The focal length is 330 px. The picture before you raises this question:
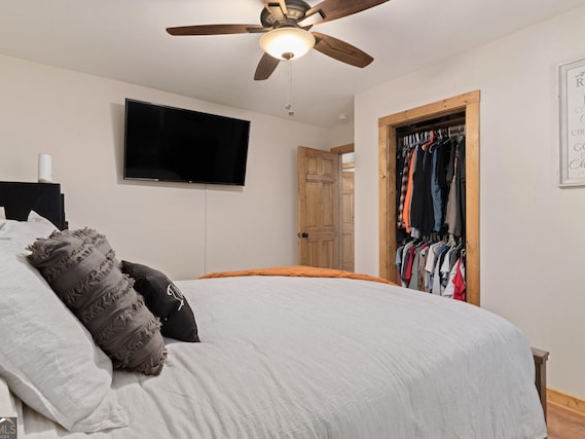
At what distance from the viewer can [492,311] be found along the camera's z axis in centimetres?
254

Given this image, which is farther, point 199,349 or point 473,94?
point 473,94

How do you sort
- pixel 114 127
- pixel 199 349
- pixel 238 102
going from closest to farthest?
pixel 199 349, pixel 114 127, pixel 238 102

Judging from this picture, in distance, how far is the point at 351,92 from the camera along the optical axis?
3461mm

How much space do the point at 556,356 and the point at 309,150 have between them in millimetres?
3138

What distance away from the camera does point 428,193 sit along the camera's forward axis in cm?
307

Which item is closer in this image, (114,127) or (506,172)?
(506,172)

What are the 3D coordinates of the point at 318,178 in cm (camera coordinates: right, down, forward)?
(34, -56, 445)

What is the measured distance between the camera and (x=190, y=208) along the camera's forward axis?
11.7 ft

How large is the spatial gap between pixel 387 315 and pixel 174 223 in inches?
107

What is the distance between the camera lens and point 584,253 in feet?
6.95

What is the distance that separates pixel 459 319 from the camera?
132cm

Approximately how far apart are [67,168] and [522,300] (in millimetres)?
3819

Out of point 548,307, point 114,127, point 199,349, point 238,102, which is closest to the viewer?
point 199,349

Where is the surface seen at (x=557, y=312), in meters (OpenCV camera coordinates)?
(1.74, 0.61, 2.22)

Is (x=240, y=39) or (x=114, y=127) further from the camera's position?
(x=114, y=127)

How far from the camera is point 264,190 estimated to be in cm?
416

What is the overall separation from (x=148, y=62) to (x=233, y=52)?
30.0 inches

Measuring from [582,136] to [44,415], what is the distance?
9.48ft

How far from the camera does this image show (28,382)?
23.2 inches

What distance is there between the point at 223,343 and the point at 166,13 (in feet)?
6.90

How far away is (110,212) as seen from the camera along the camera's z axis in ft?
10.1

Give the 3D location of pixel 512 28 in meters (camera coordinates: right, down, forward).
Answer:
(1.54, -1.34, 2.35)
